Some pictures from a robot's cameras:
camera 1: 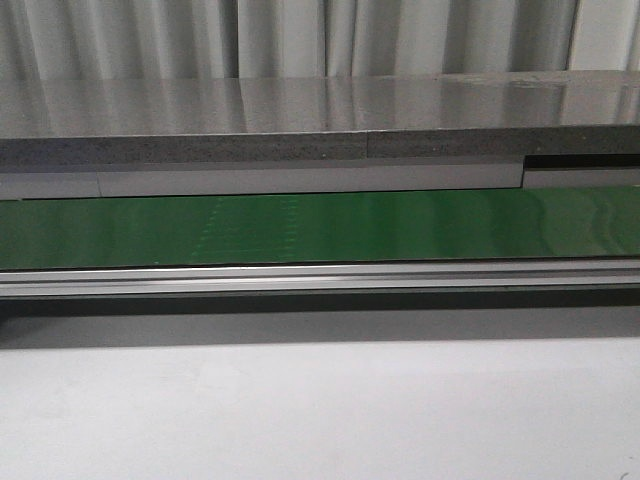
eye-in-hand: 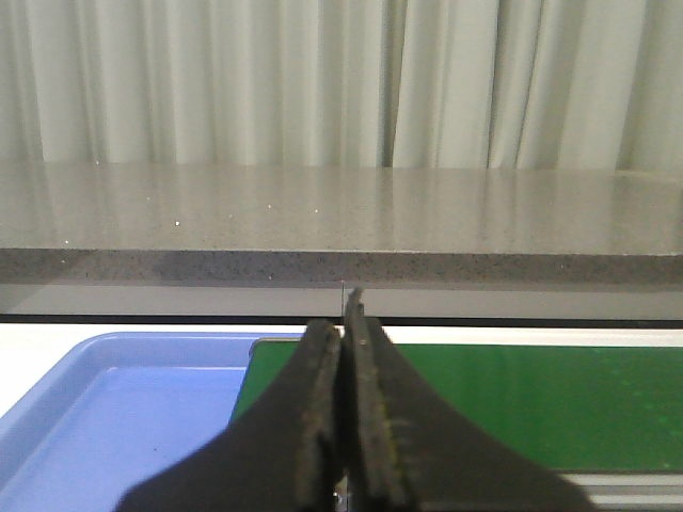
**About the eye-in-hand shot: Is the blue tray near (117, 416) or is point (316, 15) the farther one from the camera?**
point (316, 15)

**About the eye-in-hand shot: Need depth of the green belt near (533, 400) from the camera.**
36.1 centimeters

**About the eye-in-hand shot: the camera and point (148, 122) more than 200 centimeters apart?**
no

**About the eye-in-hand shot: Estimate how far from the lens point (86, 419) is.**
43.8 centimeters

